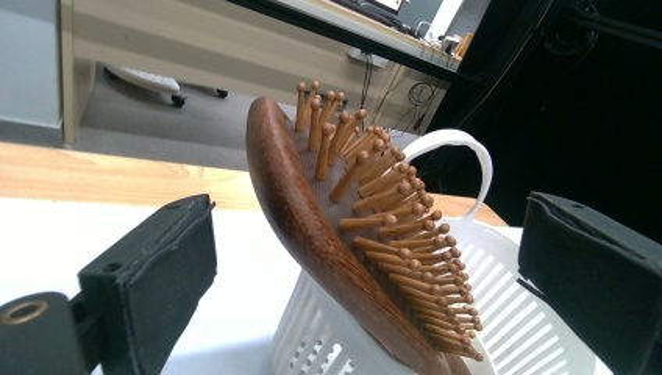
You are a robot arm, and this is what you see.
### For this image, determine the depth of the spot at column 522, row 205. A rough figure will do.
Around 1342mm

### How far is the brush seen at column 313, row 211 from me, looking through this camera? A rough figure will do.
Around 79mm

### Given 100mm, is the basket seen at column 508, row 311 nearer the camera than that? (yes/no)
No

